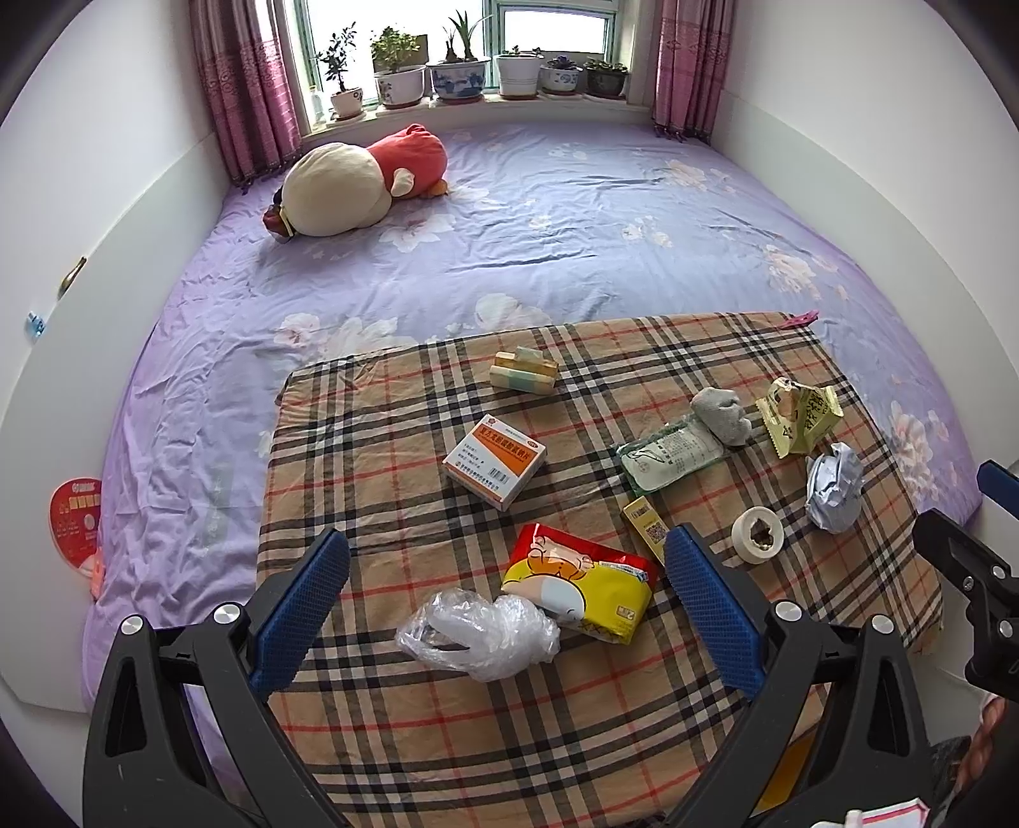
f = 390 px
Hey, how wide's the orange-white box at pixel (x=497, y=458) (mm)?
around 52 mm
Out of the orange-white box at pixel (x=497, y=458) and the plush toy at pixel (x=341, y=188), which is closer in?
the orange-white box
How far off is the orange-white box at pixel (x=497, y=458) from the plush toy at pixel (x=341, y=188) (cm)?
around 90.0 cm
